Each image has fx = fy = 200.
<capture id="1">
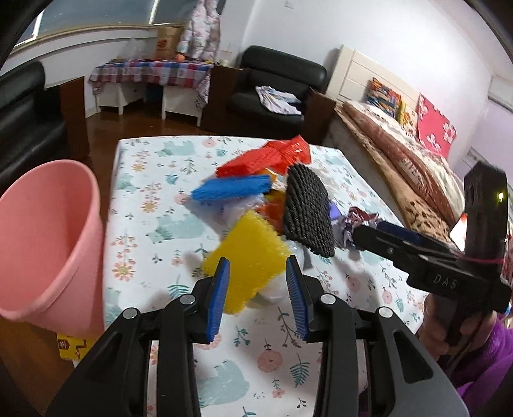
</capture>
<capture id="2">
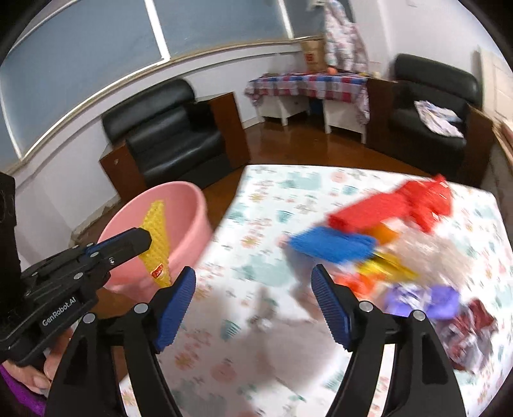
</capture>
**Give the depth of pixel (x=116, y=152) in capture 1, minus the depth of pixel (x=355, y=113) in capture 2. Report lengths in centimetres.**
-92.4 cm.

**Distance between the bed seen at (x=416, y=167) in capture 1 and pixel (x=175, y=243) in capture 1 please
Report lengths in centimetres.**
72.0 cm.

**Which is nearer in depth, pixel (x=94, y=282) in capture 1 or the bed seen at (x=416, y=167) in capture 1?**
Pixel (x=94, y=282) in capture 1.

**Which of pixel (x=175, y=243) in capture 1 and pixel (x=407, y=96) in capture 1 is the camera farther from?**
Pixel (x=407, y=96) in capture 1.

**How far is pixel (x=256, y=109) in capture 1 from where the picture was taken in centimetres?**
121.5 cm.

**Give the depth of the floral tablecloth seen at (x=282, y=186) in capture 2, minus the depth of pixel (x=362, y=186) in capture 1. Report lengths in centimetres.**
-9.1 cm.

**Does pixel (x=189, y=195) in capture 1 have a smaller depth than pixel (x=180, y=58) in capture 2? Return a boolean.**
True

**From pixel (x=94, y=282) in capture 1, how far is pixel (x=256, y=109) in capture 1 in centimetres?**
133.1 cm.

